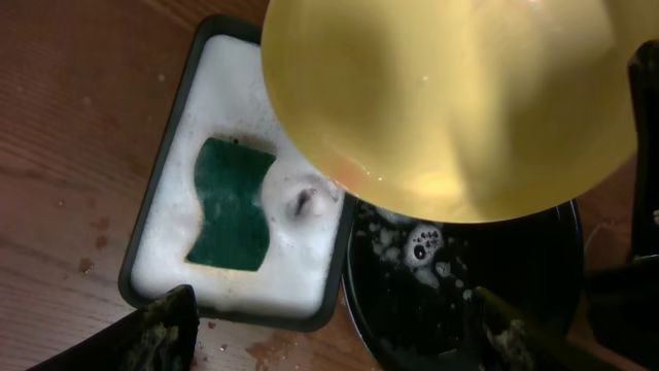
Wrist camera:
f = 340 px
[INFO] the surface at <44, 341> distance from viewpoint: 0.279 meters
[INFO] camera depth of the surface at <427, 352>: 0.387 meters
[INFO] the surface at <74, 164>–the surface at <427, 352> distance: 0.413 meters
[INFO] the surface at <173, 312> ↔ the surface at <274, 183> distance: 0.260 meters
